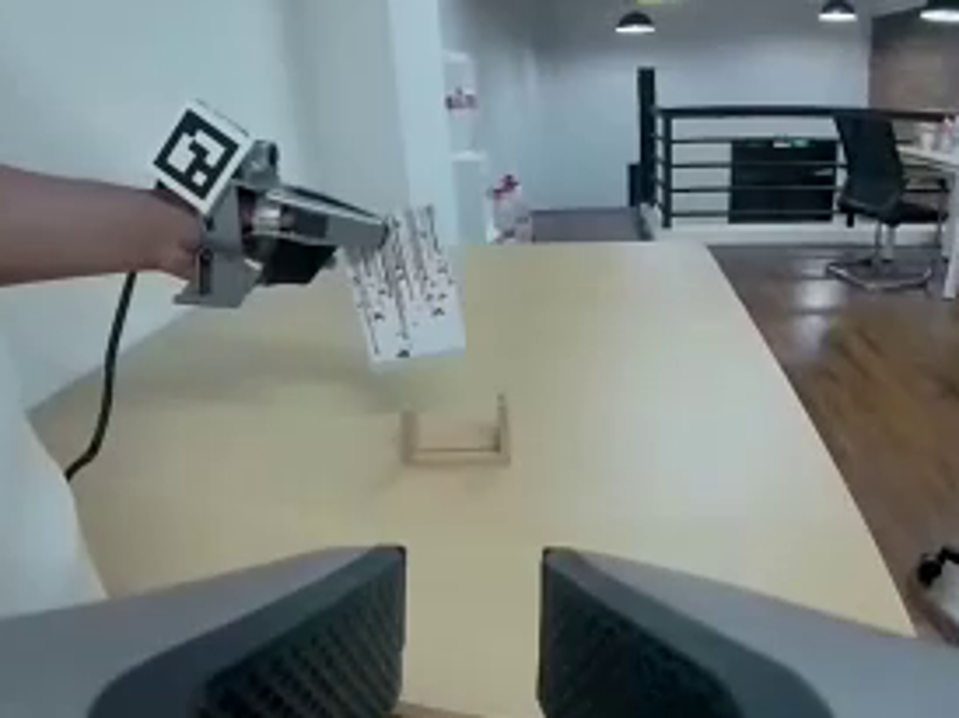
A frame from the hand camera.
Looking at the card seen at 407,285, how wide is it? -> 8.7 centimeters.
